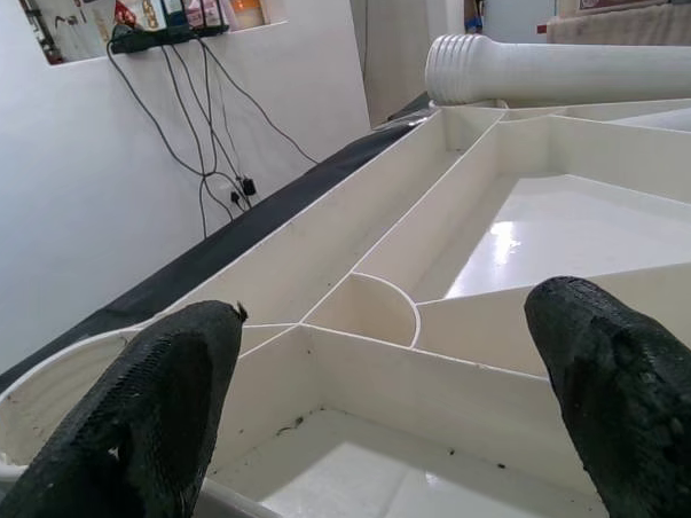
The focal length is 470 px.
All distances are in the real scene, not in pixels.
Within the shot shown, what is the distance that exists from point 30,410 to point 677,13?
3.992ft

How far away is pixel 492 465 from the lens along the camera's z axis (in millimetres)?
124

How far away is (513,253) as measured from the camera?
199mm

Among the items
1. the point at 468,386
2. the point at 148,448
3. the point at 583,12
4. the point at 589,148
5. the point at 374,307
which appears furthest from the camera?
the point at 583,12

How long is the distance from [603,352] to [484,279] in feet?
0.375

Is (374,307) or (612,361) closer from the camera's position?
(612,361)

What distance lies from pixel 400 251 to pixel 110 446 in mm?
141

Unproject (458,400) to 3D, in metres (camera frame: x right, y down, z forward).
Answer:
(0.031, 0.039, 0.125)

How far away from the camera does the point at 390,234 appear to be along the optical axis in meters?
0.184

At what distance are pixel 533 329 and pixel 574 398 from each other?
2.1 cm

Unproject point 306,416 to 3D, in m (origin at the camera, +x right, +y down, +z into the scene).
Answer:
(-0.014, 0.056, 0.161)

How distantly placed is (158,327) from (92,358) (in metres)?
0.066

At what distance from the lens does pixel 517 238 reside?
210mm

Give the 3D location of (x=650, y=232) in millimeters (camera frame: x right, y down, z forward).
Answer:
(130, -11, 194)

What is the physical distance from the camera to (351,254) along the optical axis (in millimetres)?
220

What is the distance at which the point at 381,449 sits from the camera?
0.141 metres

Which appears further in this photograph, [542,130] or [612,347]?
[542,130]

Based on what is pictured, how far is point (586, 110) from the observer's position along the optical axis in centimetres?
26.5

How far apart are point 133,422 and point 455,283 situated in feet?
0.470

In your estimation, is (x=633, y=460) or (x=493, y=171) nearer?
(x=633, y=460)

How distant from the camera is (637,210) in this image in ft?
0.692

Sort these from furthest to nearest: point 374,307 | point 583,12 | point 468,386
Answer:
point 583,12, point 374,307, point 468,386

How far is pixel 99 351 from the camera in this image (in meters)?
0.130
